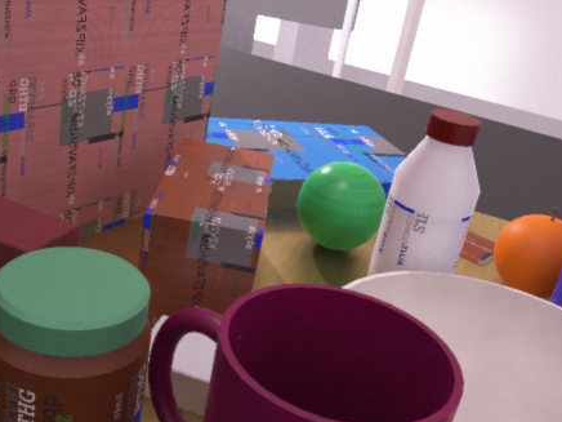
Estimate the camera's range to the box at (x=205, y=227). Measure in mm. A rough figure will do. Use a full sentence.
From the look of it, the box at (x=205, y=227) is 387 millimeters from the camera.
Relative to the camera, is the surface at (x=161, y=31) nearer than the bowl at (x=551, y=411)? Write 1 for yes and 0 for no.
0
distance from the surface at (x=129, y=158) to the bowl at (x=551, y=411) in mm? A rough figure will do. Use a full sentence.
A string stretched from the surface at (x=129, y=158) to the bowl at (x=551, y=411) would measure 312 millimeters.
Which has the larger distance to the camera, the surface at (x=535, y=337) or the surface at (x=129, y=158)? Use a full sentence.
For the surface at (x=535, y=337) versus the surface at (x=129, y=158), the deeper object is the surface at (x=129, y=158).
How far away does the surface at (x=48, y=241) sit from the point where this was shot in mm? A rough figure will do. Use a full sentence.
The camera's distance to the surface at (x=48, y=241) comes out to 348 millimeters.
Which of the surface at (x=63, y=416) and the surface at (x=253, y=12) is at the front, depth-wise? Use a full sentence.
Measured from the camera, the closer of the surface at (x=63, y=416) and the surface at (x=253, y=12) is the surface at (x=63, y=416).
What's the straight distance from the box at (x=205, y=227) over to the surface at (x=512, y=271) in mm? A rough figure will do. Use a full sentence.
The actual distance between the box at (x=205, y=227) and the surface at (x=512, y=271) is close to 249 millimeters.
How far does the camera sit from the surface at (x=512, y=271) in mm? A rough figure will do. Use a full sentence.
The surface at (x=512, y=271) has a depth from the camera of 523 millimeters.
